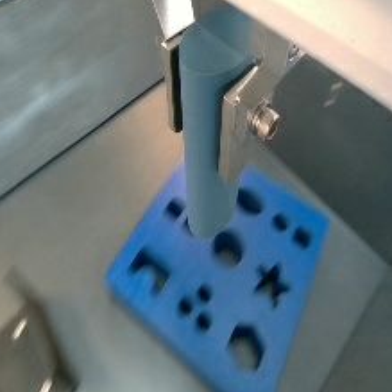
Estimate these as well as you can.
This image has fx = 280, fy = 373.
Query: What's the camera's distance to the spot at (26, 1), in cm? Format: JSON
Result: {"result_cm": 46.1}
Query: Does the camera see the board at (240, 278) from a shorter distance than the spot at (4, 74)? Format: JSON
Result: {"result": true}
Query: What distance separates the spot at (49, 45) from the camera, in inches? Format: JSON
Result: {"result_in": 19.2}
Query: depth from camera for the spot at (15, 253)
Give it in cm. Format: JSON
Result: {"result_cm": 43.2}
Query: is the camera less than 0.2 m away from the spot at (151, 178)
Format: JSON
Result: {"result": false}
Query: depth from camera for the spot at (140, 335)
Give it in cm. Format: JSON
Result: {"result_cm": 38.1}
